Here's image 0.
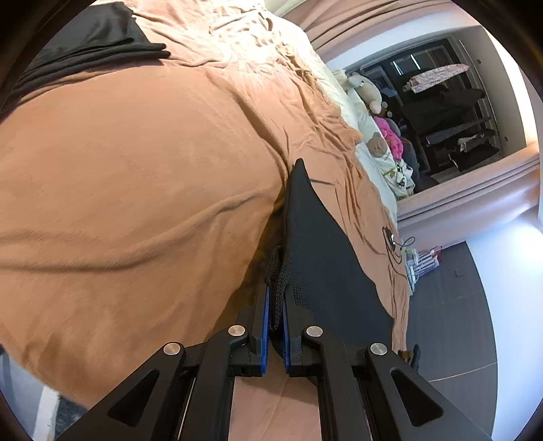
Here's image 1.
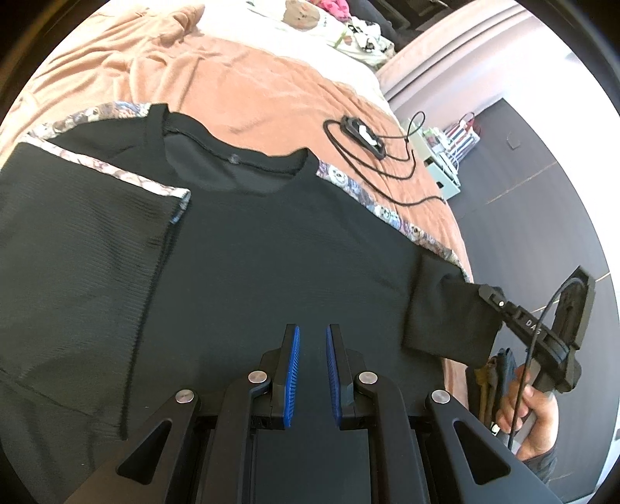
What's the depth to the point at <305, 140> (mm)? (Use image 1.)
300 millimeters
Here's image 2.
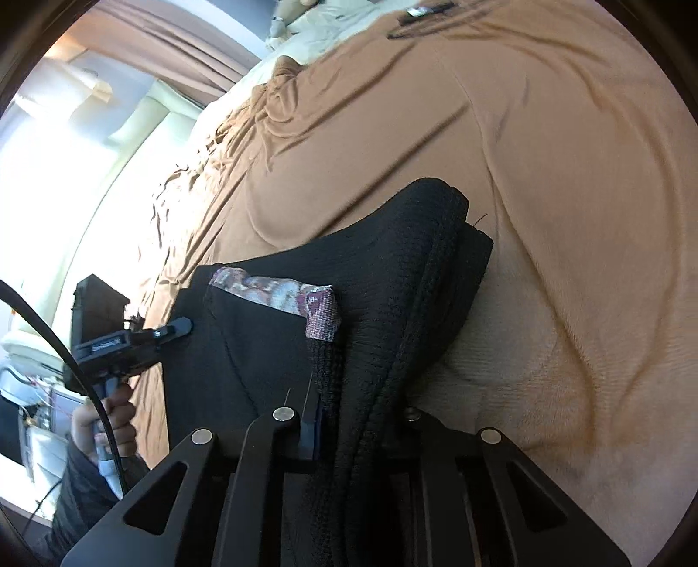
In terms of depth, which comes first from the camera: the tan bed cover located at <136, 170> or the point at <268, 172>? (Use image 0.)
the tan bed cover located at <136, 170>
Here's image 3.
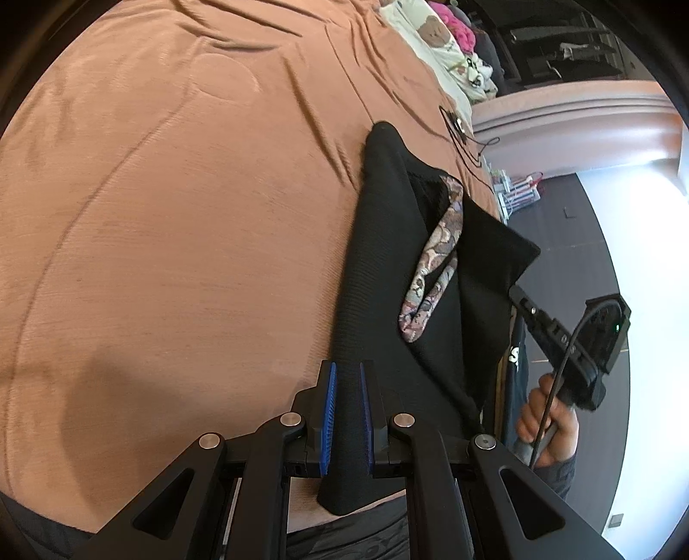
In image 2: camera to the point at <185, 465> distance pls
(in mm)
60 millimeters
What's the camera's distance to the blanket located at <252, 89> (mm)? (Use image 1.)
275 millimeters
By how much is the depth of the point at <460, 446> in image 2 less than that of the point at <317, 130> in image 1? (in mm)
256 millimeters
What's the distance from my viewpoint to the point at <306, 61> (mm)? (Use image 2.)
630 millimeters
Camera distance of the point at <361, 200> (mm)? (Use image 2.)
235 millimeters
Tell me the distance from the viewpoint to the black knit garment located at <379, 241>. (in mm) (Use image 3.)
199 millimeters
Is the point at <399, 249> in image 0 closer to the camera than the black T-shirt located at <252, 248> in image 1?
no
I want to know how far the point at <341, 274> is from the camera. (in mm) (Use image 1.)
245 millimeters
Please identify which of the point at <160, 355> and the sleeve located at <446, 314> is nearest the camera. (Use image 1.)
the point at <160, 355>
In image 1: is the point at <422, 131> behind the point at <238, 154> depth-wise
yes
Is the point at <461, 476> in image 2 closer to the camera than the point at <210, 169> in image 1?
yes
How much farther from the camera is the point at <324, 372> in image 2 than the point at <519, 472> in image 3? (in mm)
54 millimeters
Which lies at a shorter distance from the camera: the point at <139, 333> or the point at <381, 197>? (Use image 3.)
the point at <139, 333>
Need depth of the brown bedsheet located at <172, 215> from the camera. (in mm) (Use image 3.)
99 millimeters
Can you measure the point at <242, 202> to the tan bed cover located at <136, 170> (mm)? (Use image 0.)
125 millimeters
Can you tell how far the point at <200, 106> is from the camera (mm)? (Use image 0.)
232 millimeters
